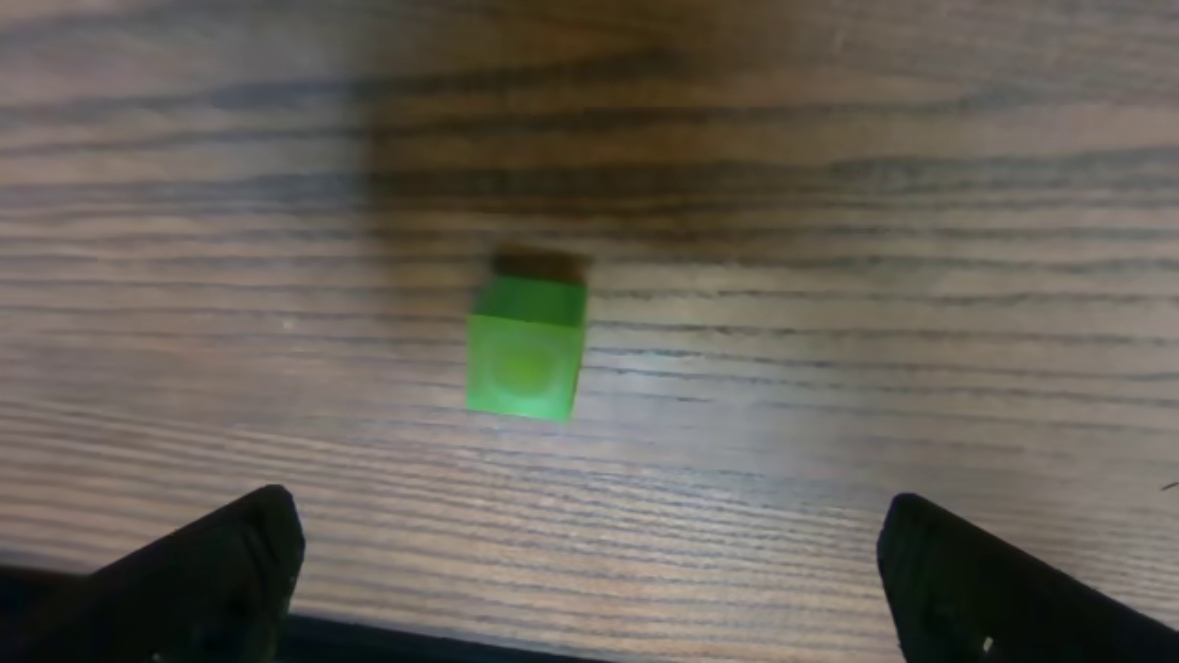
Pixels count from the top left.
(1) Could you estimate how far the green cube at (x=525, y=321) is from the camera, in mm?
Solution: It's roughly 133 millimeters from the lens.
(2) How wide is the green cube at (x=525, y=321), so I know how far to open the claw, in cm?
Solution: Probably around 2.5 centimeters.
